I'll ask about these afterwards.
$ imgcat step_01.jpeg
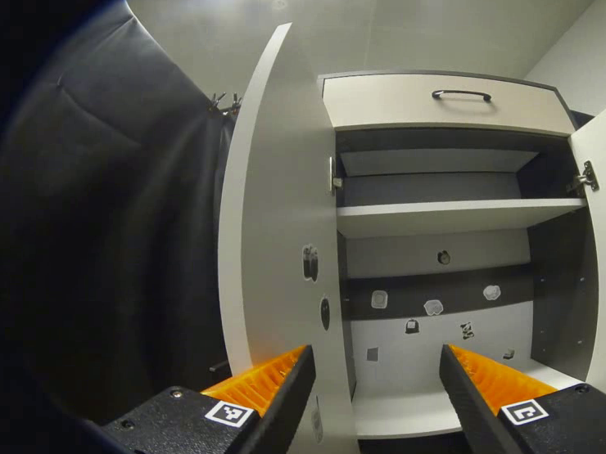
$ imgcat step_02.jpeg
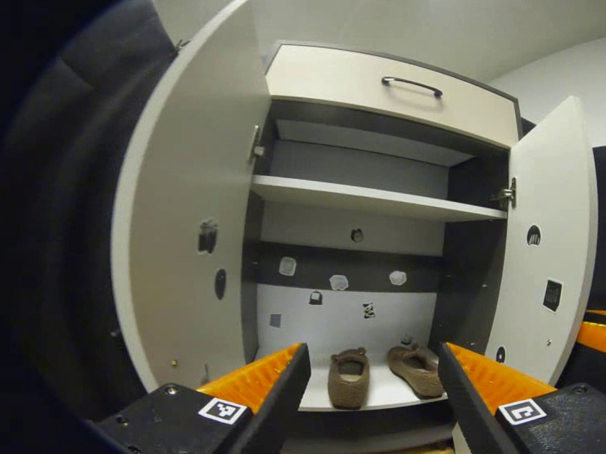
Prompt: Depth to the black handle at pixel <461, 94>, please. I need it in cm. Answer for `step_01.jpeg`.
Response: 35.6 centimetres

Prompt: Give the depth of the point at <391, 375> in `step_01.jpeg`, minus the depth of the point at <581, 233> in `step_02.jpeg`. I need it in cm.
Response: 33.2 centimetres

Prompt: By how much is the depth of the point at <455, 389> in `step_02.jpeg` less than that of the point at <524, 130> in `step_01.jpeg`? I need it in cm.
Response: 22.2 centimetres

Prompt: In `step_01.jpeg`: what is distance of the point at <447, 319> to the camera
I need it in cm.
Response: 50.3 centimetres

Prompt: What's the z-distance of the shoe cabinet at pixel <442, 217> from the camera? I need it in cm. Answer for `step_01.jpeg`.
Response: 38.1 centimetres

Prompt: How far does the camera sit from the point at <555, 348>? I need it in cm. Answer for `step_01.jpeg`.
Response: 31.0 centimetres

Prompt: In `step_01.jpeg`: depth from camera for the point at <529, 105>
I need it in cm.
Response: 30.7 centimetres

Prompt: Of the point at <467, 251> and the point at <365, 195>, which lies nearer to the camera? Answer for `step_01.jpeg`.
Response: the point at <467, 251>

